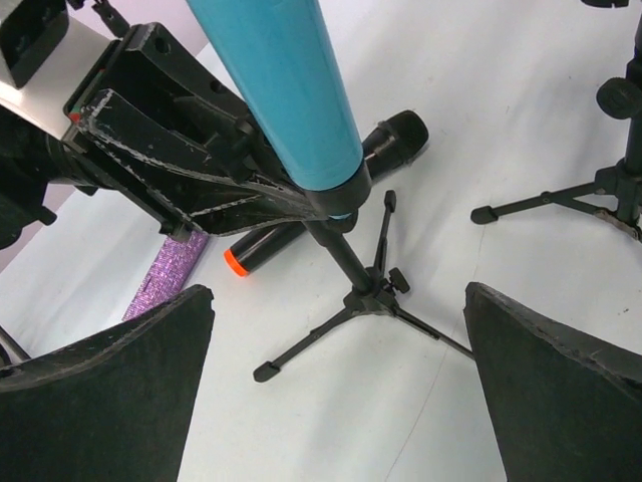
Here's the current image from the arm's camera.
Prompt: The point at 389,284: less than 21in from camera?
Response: yes

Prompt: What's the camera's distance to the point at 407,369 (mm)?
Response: about 333mm

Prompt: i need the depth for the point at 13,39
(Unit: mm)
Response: about 175mm

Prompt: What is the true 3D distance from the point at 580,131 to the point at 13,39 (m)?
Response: about 0.417m

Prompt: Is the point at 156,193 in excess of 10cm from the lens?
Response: yes

